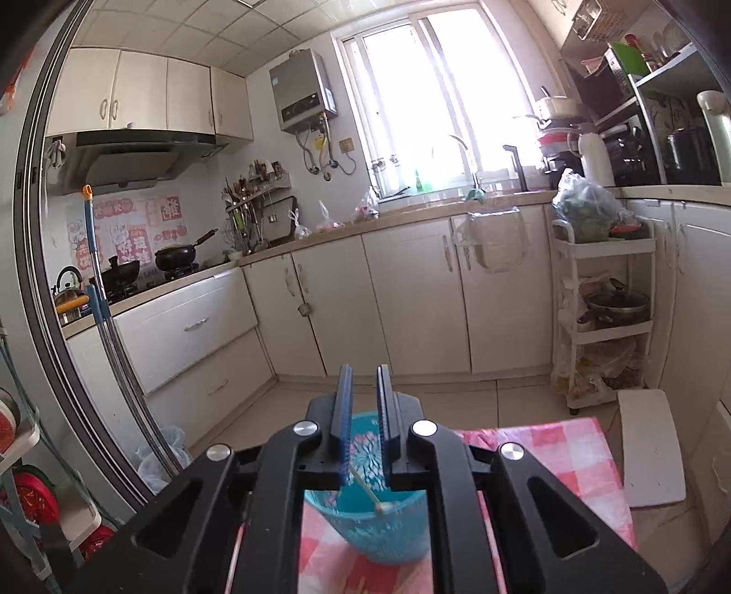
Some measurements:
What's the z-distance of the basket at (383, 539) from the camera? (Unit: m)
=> ~0.184 meters
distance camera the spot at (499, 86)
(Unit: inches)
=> ~45.3 inches
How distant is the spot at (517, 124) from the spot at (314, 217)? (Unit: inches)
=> ~55.6 inches
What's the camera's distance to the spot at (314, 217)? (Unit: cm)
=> ~174.7 centimeters
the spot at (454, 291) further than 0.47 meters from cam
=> yes
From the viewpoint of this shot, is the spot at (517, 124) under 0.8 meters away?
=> no
